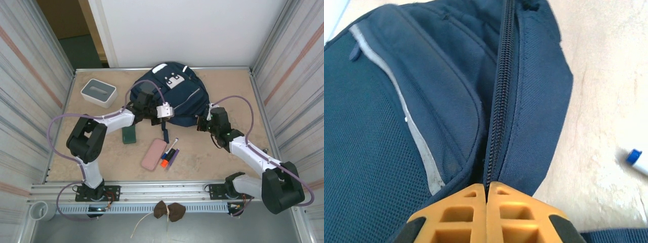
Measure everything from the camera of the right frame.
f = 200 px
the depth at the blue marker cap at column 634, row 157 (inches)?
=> That's 5.9 inches.
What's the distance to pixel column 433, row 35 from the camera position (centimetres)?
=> Its depth is about 18.1 centimetres.
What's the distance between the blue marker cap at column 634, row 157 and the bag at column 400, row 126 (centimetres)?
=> 18.2 centimetres or so.
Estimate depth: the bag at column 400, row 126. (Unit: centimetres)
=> Roughly 15.4 centimetres.
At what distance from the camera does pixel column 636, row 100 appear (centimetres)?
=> 17.3 centimetres or so.
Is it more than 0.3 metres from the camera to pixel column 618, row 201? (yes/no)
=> no
